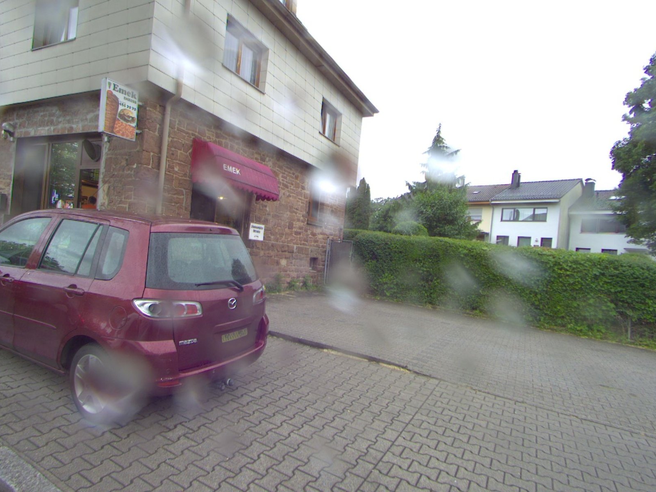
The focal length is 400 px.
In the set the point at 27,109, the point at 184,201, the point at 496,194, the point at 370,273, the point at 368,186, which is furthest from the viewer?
the point at 496,194

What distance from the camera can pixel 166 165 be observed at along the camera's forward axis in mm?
7791

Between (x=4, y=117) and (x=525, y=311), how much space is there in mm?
14266

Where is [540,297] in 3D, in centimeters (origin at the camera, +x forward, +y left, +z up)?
(1122, -574, -134)

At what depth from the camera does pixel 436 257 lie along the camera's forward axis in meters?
12.5

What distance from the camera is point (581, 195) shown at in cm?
4244

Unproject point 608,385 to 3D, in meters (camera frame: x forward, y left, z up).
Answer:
(5.74, -3.86, -1.85)

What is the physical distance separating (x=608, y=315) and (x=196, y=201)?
1044 cm

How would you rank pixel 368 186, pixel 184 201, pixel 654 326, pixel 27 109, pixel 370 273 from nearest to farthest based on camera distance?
pixel 184 201
pixel 27 109
pixel 654 326
pixel 370 273
pixel 368 186

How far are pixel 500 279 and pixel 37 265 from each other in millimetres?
11140

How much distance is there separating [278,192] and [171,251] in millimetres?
7259

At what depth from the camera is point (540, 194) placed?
3892 centimetres

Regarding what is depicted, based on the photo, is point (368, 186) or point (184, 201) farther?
point (368, 186)

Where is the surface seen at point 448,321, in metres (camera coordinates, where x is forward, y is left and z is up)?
(10.11, -2.96, -1.79)

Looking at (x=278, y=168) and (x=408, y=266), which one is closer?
(x=278, y=168)

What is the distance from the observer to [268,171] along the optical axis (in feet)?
32.9

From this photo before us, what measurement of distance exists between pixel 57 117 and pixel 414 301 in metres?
10.4

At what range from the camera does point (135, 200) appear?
24.0 ft

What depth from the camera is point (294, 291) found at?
12198 mm

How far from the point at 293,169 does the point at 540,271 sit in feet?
24.4

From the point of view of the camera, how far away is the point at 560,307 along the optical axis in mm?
10975

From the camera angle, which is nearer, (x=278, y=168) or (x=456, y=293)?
(x=278, y=168)

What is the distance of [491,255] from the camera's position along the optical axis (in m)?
11.8
